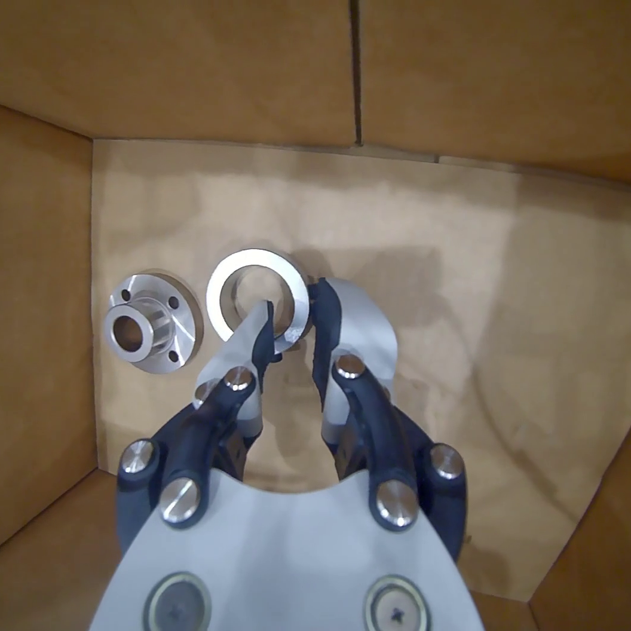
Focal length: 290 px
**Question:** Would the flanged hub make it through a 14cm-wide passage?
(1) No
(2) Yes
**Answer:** 2

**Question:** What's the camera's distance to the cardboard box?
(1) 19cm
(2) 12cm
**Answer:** 2

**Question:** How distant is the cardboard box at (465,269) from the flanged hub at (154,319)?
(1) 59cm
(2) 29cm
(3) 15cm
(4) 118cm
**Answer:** 3

